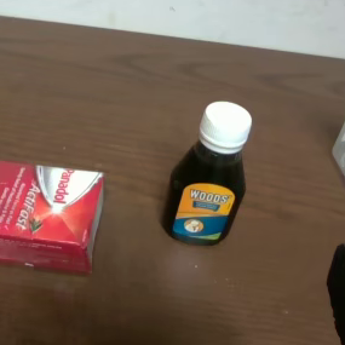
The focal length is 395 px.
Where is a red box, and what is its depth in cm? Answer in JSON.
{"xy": [37, 216], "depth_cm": 26.6}
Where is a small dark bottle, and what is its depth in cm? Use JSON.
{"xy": [206, 190], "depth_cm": 26.4}
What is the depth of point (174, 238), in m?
0.302
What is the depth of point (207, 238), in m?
0.293
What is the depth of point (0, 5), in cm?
60.0
